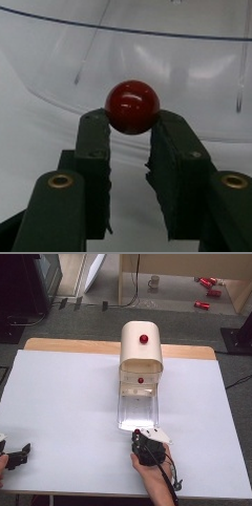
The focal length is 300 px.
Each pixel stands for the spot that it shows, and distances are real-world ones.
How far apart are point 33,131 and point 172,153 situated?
0.307ft

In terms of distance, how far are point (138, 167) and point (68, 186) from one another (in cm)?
7.1

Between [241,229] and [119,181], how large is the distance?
8.0 cm

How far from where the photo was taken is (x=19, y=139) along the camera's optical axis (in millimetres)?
149

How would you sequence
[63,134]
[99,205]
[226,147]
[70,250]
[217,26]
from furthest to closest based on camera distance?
[217,26] → [63,134] → [226,147] → [99,205] → [70,250]

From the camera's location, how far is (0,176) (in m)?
0.140

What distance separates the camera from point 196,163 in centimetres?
7.5

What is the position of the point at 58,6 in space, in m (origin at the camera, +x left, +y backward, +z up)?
(0.047, -0.200, 0.083)

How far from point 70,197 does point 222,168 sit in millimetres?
87

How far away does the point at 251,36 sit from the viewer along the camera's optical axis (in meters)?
0.170

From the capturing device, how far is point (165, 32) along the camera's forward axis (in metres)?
0.179

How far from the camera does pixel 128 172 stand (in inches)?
5.33

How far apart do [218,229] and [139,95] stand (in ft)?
0.141

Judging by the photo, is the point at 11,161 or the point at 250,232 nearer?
the point at 250,232

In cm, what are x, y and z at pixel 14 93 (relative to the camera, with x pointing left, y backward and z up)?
(6.3, -16.5, 1.9)

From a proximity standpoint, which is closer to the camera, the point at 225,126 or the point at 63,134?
the point at 225,126

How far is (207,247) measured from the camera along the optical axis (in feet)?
0.244

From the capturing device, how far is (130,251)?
11.9 centimetres

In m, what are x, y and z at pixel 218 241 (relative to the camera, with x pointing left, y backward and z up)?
(-0.021, -0.071, -0.027)

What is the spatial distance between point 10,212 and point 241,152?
0.346ft

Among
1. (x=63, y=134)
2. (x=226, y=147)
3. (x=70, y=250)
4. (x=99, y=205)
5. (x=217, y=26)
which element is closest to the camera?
(x=70, y=250)

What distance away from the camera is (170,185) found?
0.267 feet

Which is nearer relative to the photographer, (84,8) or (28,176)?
(28,176)
